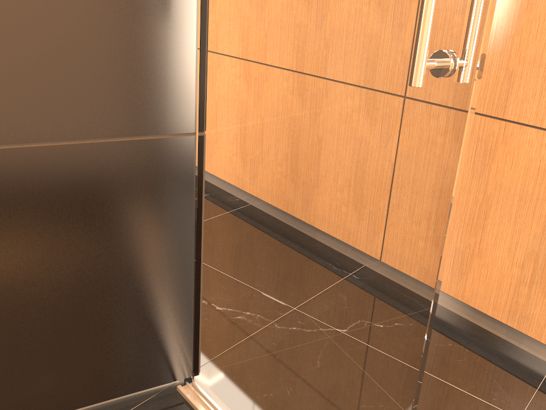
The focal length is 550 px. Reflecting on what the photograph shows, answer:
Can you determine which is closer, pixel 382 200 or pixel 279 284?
pixel 382 200

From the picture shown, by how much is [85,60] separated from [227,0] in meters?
0.40

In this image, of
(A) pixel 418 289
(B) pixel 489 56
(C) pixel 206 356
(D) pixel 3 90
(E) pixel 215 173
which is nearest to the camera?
(A) pixel 418 289

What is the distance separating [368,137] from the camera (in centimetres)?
112

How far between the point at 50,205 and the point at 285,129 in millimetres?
688

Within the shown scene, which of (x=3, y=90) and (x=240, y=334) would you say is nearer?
(x=3, y=90)

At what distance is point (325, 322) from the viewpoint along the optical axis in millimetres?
1333

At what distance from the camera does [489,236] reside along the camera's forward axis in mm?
2300

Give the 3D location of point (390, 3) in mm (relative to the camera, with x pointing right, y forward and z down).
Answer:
(218, 1016, -373)

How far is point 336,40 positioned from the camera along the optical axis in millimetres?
1138

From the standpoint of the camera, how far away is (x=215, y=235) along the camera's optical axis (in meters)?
1.66

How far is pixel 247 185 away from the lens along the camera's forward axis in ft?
4.86

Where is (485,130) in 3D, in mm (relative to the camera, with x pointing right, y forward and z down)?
(860, 2222, -302)

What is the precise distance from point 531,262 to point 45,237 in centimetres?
177

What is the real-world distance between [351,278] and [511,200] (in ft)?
4.09

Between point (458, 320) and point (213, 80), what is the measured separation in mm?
1665

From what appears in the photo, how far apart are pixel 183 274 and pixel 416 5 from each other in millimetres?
1143

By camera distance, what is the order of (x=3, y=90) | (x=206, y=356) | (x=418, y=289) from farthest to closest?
(x=206, y=356), (x=3, y=90), (x=418, y=289)

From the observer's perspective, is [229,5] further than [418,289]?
Yes

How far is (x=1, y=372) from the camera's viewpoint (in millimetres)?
1621

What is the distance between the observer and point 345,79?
3.73ft

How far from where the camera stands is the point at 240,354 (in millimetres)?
1671

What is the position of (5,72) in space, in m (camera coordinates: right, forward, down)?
(-0.65, 1.35, -0.32)
